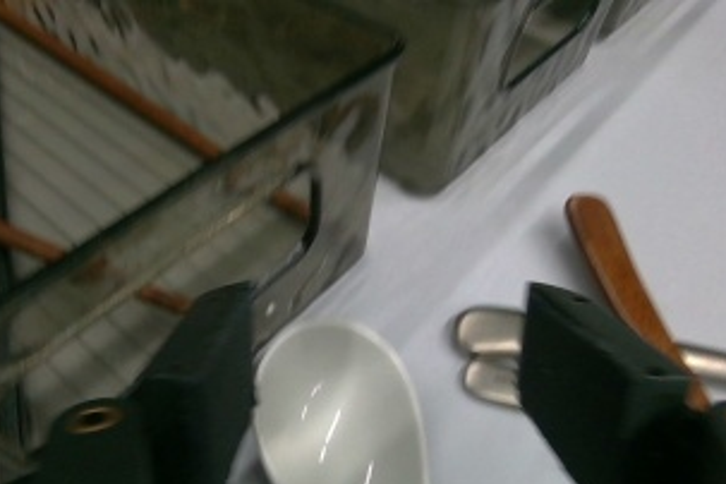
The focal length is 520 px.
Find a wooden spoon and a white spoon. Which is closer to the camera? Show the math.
Wooden spoon: pixel (621, 271), depth ≈ 17.0 cm
White spoon: pixel (348, 451), depth ≈ 13.6 cm
Depths: 13.6 < 17.0
Answer: white spoon
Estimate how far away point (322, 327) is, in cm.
14.1
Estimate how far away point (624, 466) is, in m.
0.069
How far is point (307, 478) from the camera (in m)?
0.128
